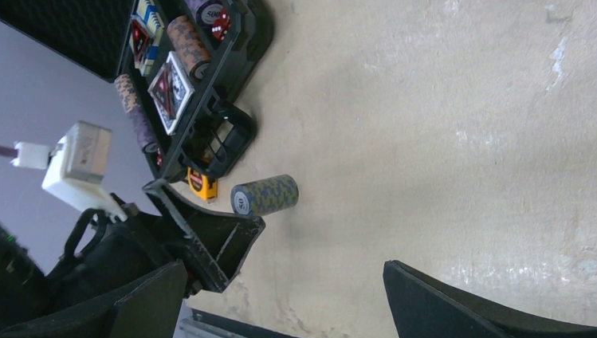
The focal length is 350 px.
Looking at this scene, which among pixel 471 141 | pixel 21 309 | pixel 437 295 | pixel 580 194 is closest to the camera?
pixel 437 295

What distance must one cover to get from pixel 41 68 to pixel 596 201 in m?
0.792

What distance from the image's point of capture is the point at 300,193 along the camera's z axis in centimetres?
39.2

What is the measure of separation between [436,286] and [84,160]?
0.236 m

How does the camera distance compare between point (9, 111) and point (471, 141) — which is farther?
point (9, 111)

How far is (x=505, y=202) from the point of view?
0.796ft

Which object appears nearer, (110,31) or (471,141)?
(471,141)

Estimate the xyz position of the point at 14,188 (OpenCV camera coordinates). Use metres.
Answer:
(-0.476, 0.033, 0.561)

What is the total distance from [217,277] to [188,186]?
1.149 feet

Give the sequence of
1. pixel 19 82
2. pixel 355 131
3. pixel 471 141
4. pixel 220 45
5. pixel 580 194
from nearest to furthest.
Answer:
pixel 580 194 → pixel 471 141 → pixel 355 131 → pixel 220 45 → pixel 19 82

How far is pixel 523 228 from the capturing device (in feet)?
0.779

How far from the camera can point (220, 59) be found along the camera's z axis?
0.368 metres

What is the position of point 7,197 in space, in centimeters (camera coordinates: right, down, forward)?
(-48.2, 4.7, 55.2)

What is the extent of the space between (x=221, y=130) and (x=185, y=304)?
17.05 inches

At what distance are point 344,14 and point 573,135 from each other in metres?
0.199

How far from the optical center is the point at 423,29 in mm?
265

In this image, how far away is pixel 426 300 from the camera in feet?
0.339

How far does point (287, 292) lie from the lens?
439mm

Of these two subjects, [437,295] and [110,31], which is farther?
[110,31]

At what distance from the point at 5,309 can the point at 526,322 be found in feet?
0.755

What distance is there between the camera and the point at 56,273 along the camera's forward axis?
0.214 meters

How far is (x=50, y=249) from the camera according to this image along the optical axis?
57.8cm

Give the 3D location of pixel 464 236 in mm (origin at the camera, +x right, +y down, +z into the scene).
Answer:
(128, 52, 267)
